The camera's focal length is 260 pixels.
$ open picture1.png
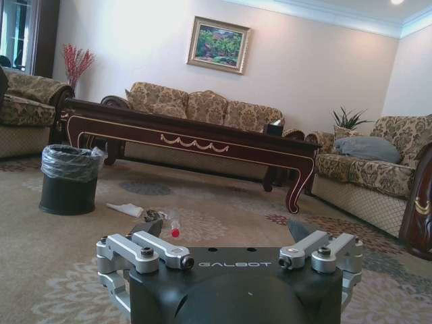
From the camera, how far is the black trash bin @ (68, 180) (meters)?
1.08
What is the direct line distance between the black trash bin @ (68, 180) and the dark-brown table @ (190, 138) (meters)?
0.83
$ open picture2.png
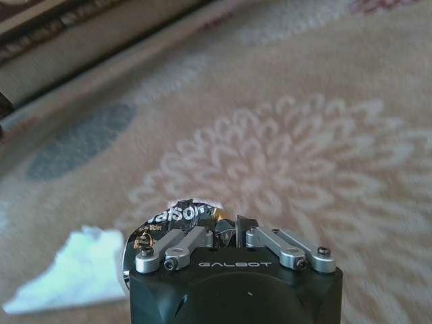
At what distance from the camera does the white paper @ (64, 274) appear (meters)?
0.37
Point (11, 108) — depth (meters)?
1.62
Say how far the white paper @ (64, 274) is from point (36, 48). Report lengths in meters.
1.61
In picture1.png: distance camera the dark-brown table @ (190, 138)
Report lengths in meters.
1.75
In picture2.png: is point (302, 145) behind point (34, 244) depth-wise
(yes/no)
No
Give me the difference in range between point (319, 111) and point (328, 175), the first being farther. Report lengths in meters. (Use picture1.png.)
1.57
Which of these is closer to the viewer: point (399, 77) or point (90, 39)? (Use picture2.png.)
point (399, 77)
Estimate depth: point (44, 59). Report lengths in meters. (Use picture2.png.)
1.55
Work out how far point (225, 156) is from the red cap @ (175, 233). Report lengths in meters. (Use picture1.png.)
0.79
